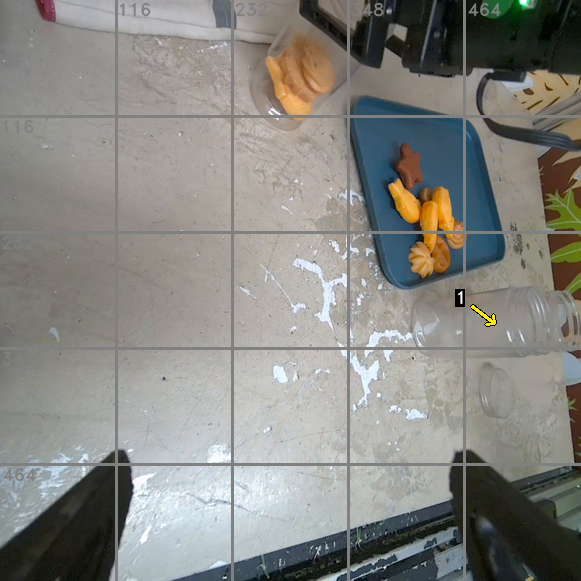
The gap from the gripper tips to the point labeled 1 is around 0.291 m.
